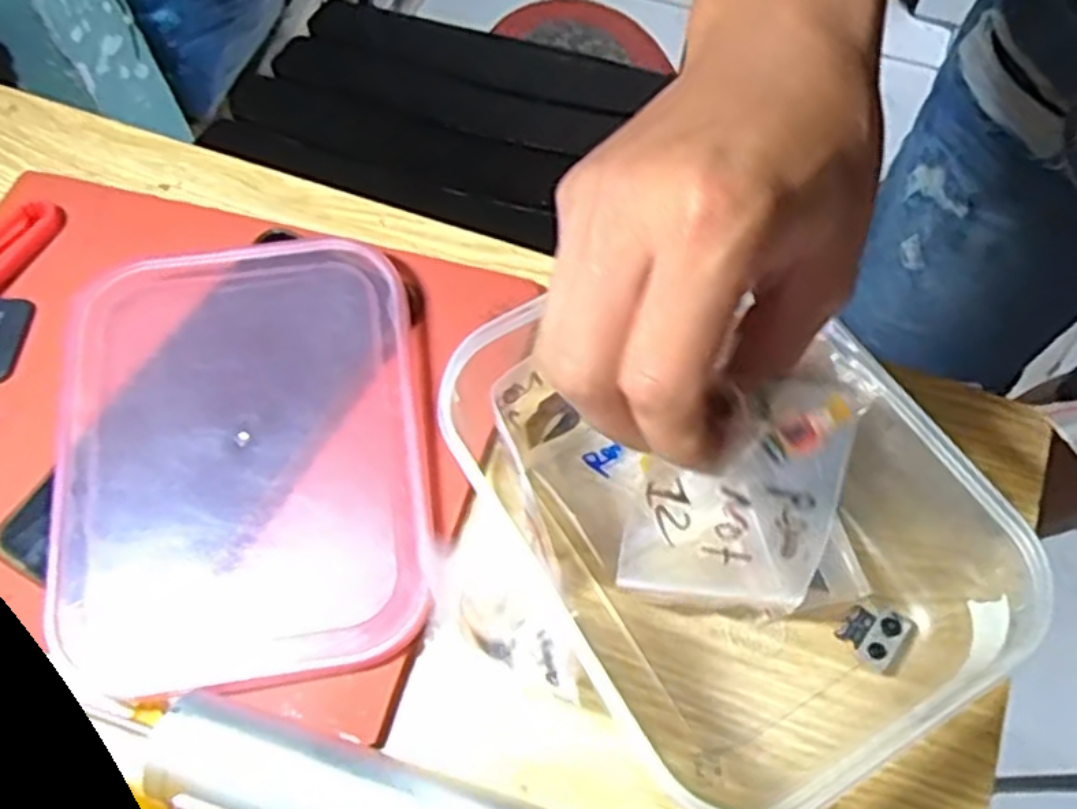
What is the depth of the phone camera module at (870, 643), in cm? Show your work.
Edge pixels: (846, 615), (902, 655)
Real size ≈ 2.4 cm
Size in pixels = √((902 − 846)² + (655 − 615)²) = 69 px
Focal length ≈ 890 px
Depth = focal length × real size ÷ size in pixels = 890 × 2.4 ÷ 69 = 31.0 cm
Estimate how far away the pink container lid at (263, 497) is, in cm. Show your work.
Edge pixels: (233, 249), (233, 691)
Real size ≈ 16.3 cm
Size in pixels = 691 − 249 = 442 px
Depth = focal length × real size ÷ size in pixels = 890 × 16.3 ÷ 442 = 32.8 cm
